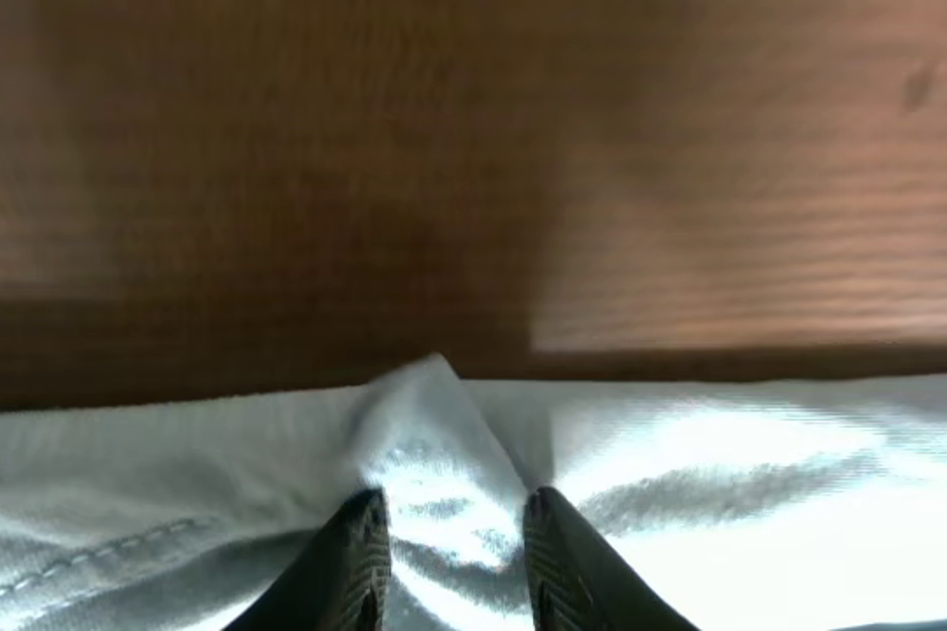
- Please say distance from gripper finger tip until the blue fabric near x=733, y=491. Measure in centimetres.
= 5.3
